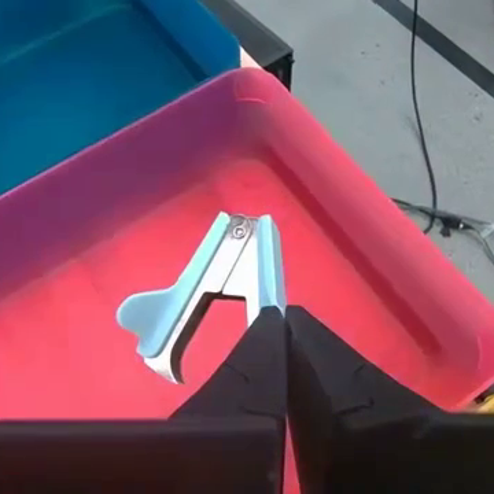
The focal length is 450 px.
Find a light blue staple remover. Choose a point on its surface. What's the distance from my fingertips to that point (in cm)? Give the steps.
Where the fingertips would meet: at (283, 325), depth ≈ 10.9 cm
Light blue staple remover: at (233, 269), depth ≈ 13.5 cm
Forward = object depth - fingertip depth = 13.5 - 10.9 = 2.6 cm
Right of the fingertips ≈ -1.3 cm
Down from the fingertips ≈ -1.2 cm
Straight-line distance = √(forward² + right² + down²) = √(2.6² + (-1.3)² + (-1.2)²) = 3.1 cm
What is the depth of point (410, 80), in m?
1.36
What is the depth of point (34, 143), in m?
0.30
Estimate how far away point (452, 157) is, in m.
1.24
